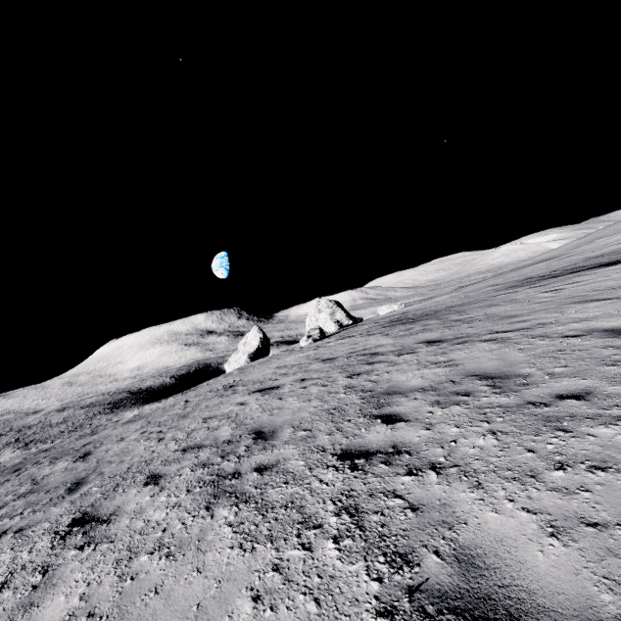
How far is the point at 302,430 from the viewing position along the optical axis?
17.7 ft

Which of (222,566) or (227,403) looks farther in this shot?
(227,403)

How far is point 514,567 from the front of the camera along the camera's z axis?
2075 millimetres

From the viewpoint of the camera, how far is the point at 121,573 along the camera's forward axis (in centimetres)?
316

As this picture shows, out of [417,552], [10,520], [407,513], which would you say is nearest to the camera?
[417,552]

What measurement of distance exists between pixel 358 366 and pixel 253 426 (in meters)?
3.65

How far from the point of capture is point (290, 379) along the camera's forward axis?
1061 centimetres

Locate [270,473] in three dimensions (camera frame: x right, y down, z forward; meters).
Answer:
(-0.53, 2.20, 4.20)

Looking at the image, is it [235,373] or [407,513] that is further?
[235,373]

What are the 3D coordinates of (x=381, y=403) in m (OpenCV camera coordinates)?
(1.27, 1.67, 5.58)

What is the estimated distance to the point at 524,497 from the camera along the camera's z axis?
261 cm

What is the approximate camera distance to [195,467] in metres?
5.29

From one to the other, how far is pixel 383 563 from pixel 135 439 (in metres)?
9.00

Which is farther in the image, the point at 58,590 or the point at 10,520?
the point at 10,520

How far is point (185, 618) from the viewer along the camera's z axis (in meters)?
2.41

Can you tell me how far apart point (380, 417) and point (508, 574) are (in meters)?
2.92

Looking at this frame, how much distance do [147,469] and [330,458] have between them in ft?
13.2

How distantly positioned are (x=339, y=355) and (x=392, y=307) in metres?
26.9

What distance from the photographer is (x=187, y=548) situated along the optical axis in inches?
127

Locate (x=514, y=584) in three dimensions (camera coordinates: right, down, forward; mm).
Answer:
(1290, 1736, 1975)

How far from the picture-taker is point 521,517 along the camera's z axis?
7.96ft

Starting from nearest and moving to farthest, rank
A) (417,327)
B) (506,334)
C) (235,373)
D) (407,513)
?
(407,513)
(506,334)
(417,327)
(235,373)

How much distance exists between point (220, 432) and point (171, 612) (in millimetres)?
4485
